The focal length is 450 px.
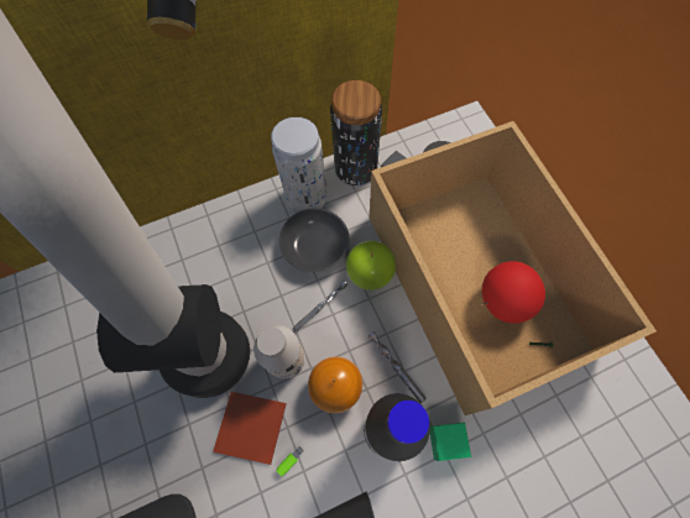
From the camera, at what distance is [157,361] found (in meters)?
0.420

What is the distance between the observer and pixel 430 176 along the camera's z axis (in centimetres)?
60.2

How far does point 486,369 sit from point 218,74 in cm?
71.3

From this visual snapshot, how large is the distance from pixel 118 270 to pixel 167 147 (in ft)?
2.373

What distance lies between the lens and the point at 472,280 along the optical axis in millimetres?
612

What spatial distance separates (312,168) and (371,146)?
0.300ft

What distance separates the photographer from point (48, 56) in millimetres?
712

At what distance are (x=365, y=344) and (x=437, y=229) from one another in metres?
0.197

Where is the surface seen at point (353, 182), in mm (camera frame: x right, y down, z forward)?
(13, -114, 664)

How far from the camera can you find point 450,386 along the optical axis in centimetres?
56.0

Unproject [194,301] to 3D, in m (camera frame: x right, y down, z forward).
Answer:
(-0.139, 0.039, 0.421)

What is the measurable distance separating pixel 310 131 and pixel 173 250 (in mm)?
267

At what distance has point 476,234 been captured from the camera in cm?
63.9

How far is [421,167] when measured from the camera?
0.570 meters

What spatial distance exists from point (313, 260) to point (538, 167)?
1.038ft

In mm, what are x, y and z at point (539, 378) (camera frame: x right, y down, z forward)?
(198, 122, 446)

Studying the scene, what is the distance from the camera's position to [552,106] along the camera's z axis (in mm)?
1481

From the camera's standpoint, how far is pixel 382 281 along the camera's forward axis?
57.2cm
